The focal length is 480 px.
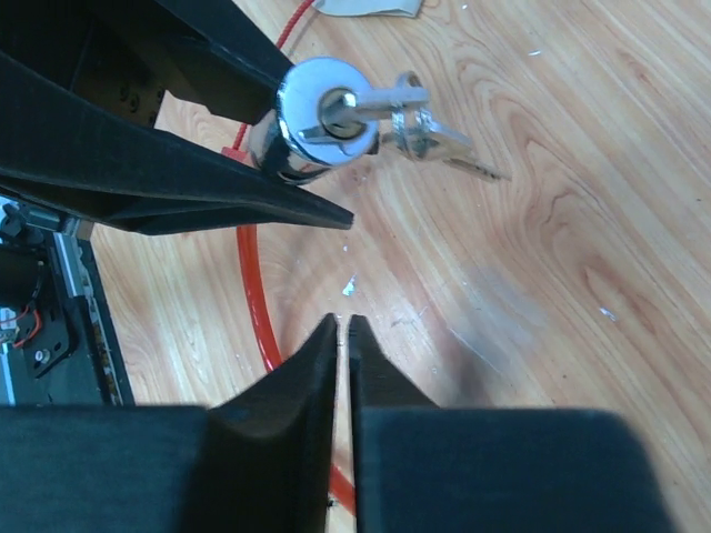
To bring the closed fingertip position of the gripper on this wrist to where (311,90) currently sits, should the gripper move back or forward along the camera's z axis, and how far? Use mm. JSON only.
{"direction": "back", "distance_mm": 41}

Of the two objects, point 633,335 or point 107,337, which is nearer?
point 633,335

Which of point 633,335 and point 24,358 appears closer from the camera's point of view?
point 633,335

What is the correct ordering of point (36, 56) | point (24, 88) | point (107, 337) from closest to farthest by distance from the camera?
1. point (24, 88)
2. point (36, 56)
3. point (107, 337)

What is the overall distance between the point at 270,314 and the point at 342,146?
264 mm

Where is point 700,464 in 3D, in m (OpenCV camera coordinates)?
(0.166, 0.095, 0.224)

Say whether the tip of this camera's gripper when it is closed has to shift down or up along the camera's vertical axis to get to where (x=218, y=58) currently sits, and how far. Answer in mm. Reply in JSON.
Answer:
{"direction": "up", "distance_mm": 74}

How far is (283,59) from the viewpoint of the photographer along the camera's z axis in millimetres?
138

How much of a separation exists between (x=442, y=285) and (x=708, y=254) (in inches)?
5.53

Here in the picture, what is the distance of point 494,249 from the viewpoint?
28.8 cm

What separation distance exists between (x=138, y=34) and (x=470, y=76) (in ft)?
0.768

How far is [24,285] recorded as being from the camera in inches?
18.71

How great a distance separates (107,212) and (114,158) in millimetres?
45

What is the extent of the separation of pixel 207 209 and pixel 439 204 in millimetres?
177

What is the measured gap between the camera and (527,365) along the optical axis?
269 millimetres

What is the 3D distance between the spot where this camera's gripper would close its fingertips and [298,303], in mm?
205

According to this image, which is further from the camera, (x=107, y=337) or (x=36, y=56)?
(x=107, y=337)

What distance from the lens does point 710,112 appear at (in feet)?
0.801

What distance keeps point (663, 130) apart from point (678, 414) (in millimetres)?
149

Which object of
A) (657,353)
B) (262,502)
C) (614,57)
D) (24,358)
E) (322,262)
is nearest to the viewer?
(262,502)

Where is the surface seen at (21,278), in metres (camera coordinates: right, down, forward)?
(-0.327, 0.011, 0.471)

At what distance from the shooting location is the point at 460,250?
298 mm

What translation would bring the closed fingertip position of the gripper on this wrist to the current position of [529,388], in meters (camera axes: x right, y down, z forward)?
(0.101, 0.050, 0.117)

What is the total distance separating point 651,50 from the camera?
0.860ft

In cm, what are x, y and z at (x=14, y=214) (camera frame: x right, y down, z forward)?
(-37.7, -5.7, 53.3)

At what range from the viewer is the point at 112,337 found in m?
0.447

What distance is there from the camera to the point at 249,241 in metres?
0.368
